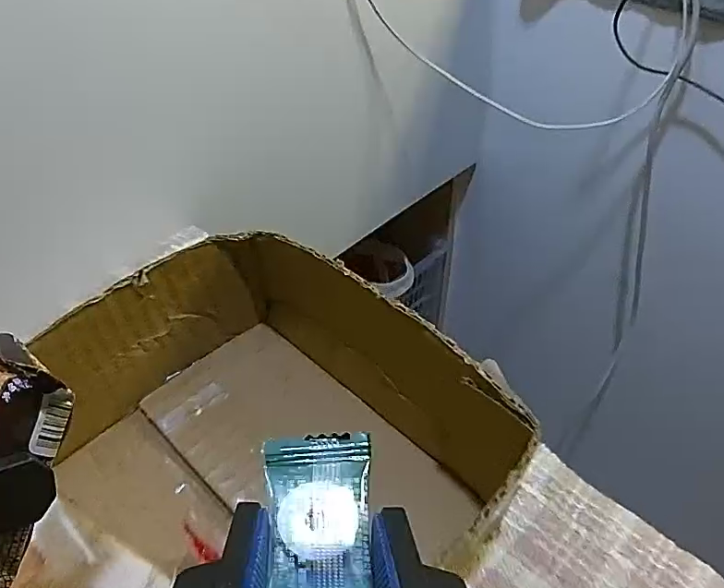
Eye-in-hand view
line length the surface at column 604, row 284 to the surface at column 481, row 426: 48.8 centimeters.
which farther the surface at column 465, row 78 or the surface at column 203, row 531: The surface at column 465, row 78.
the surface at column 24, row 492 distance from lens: 10.9 centimeters.
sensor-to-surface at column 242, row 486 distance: 21.8 centimeters.
